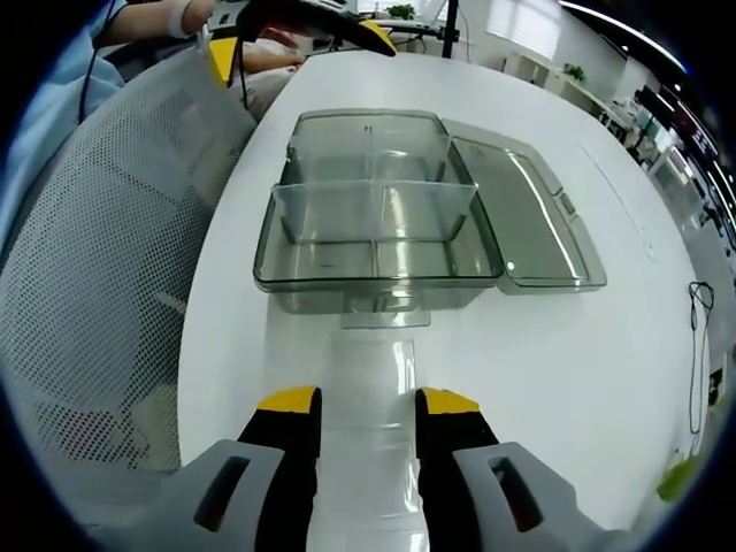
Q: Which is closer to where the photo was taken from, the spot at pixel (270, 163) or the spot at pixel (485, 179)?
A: the spot at pixel (485, 179)
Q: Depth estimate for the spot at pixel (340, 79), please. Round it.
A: 32 cm
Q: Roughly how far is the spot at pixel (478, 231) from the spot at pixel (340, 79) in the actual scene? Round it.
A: 40 cm
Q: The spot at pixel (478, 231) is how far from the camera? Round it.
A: 12 cm
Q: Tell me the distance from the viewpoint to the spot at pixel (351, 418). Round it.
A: 12 cm
